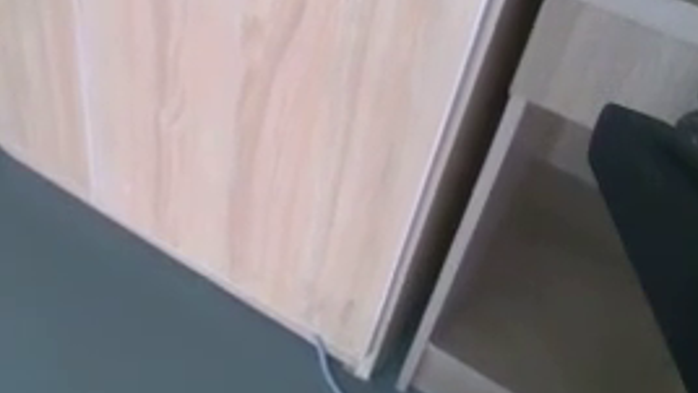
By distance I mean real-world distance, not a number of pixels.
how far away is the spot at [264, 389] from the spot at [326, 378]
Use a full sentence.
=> The real-world distance between the spot at [326, 378] and the spot at [264, 389] is approximately 0.078 meters.
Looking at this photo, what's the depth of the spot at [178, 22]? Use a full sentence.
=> From the look of it, the spot at [178, 22] is 0.784 meters from the camera.
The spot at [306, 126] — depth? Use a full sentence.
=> From where the picture was taken, the spot at [306, 126] is about 0.802 meters away.
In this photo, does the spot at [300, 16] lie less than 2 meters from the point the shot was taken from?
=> Yes
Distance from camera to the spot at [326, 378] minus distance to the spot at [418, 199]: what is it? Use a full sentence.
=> The difference in camera distance, the spot at [326, 378] minus the spot at [418, 199], is 0.246 meters.
